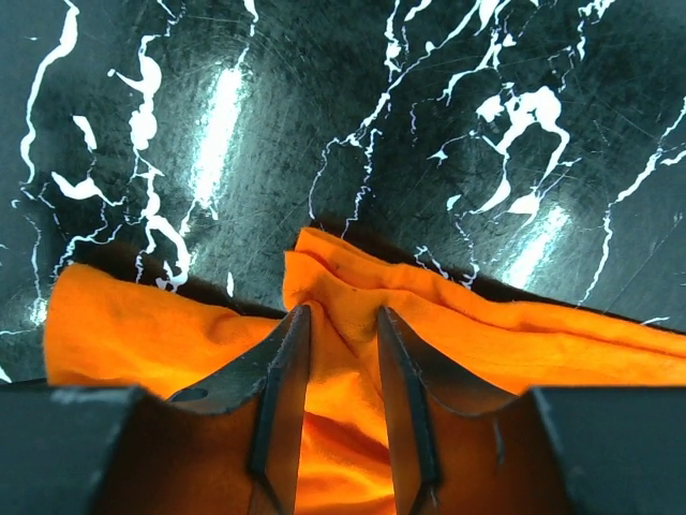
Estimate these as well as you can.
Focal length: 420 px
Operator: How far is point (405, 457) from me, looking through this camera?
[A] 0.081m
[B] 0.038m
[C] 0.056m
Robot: [A] 0.081m
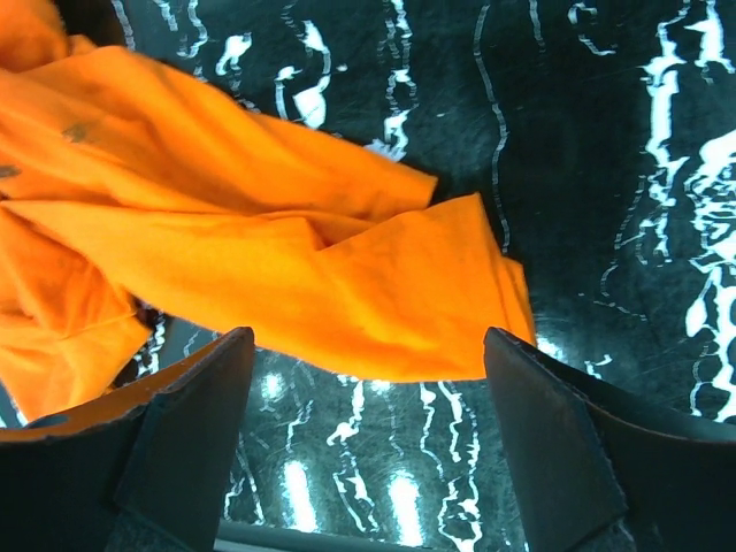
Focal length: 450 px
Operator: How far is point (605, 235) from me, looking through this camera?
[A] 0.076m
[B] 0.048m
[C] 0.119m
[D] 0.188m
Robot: [D] 0.188m
